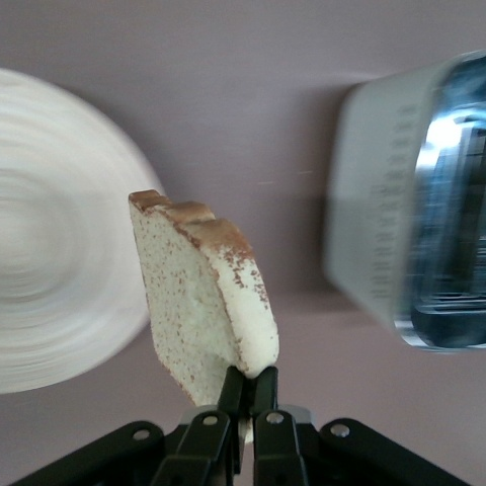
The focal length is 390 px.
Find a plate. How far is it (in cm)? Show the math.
Pixel: (49, 291)
Edge pixels: (56, 87), (56, 382)
Span in the image = 382 - 87 = 295 px
Real span: about 30.1 cm
Depth = focal length * real span / span in the image = 390 * 30.1 / 295 = 39.8 cm
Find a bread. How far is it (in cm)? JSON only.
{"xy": [211, 318], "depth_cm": 15.3}
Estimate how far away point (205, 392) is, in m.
0.182
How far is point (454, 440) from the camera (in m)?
0.643
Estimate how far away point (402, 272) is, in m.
0.316
